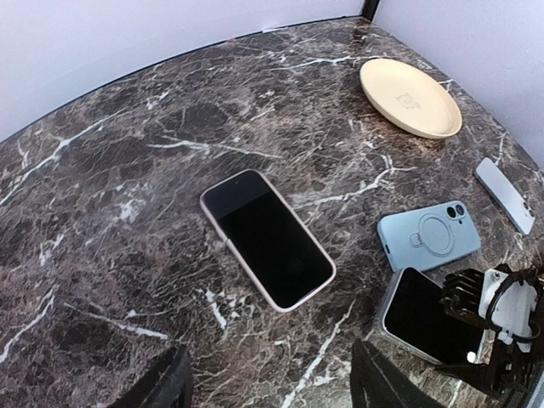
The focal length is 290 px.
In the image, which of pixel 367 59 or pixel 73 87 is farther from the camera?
pixel 367 59

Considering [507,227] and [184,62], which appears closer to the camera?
[507,227]

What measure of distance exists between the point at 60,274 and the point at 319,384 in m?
0.282

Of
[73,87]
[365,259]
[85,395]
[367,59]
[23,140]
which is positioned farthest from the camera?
[367,59]

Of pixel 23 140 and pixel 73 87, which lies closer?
pixel 23 140

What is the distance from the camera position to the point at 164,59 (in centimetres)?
46.6

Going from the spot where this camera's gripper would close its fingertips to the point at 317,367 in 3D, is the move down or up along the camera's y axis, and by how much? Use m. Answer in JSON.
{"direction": "down", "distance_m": 0.096}

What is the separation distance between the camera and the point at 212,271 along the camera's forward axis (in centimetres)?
27.6

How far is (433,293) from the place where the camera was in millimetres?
259

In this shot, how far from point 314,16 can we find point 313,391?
0.730m

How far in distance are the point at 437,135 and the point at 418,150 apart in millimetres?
41

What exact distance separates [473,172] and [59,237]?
59.0 centimetres

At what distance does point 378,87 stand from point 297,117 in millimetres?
177

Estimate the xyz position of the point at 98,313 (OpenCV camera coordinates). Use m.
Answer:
(-0.162, 0.105, 0.239)

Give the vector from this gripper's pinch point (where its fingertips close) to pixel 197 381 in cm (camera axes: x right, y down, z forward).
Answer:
(-6.2, 10.2, 13.0)

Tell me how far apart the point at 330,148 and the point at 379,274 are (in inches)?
6.83

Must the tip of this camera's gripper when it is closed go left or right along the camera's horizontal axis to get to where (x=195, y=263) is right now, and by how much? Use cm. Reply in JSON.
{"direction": "left", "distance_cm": 7.1}

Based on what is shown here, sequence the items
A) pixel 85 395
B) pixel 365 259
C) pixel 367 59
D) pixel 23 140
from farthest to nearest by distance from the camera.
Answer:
pixel 367 59 > pixel 23 140 > pixel 365 259 > pixel 85 395

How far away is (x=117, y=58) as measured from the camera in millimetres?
402

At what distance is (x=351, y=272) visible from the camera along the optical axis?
0.290 m

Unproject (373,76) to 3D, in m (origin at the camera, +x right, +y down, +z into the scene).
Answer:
(0.189, -0.225, 0.451)

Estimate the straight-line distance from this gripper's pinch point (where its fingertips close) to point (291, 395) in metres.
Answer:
0.178

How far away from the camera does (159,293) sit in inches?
10.17

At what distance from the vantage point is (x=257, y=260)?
275mm

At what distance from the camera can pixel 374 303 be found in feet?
0.905

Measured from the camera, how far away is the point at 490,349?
25.1 centimetres

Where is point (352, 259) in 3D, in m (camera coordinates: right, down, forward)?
(0.093, 0.058, 0.298)
